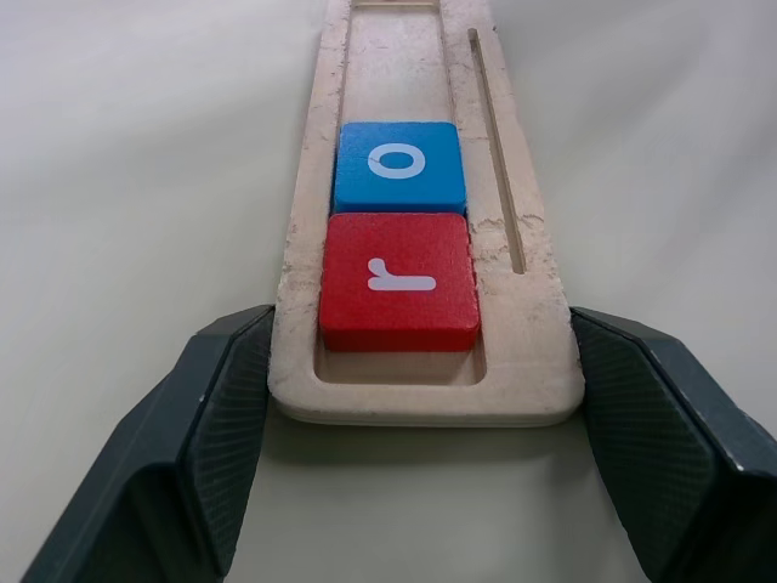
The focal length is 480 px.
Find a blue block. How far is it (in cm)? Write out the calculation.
Position in the image: (401, 167)
Opposite edges: (337, 166), (462, 167)
Apparent size = sqrt((462 - 337)^2 + (167 - 166)^2) = 125 px
Physical size ≈ 3.2 cm
Depth = focal length * physical size / apparent size = 480 * 3.2 / 125 = 12.3 cm
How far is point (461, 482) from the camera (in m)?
0.089
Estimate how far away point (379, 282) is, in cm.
10.2
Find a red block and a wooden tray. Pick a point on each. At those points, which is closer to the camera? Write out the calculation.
Red block: at (397, 286), depth ≈ 10.2 cm
Wooden tray: at (397, 61), depth ≈ 17.0 cm
Compare the depths: 10.2 < 17.0
Answer: red block
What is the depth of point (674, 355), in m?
0.071
